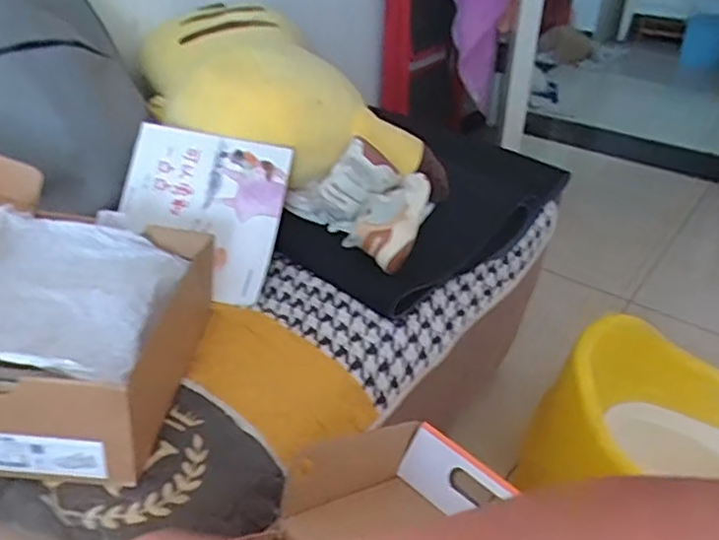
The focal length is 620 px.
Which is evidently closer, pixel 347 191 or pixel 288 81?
pixel 347 191

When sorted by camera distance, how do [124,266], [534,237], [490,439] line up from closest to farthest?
[124,266]
[534,237]
[490,439]

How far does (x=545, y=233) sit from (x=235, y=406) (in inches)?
23.00

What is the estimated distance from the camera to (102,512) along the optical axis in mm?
478

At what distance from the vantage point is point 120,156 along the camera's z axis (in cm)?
81.2

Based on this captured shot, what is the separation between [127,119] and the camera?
856 millimetres

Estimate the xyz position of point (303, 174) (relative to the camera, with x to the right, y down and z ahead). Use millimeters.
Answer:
(-84, -143, 933)

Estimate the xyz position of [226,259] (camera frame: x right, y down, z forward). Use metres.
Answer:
(-0.171, -0.013, 0.792)

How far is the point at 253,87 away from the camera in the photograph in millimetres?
875

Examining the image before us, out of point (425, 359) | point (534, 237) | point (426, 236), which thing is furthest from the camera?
point (534, 237)

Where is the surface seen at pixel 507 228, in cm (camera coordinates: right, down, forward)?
(21.1, -6.0, 88.3)

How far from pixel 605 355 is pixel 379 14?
1.17 meters

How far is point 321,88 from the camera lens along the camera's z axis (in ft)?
2.85

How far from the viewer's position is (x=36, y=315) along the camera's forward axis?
0.54m

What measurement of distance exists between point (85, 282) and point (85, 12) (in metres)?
0.59

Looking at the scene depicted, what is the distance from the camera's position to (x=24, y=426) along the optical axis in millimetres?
473

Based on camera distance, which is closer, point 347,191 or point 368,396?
point 368,396

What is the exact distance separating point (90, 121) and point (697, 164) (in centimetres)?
223.2

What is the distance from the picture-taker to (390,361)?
27.76 inches

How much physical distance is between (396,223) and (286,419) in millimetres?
281

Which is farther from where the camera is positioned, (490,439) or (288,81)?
(490,439)

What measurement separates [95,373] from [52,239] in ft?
0.74

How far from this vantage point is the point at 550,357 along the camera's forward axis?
3.646 ft
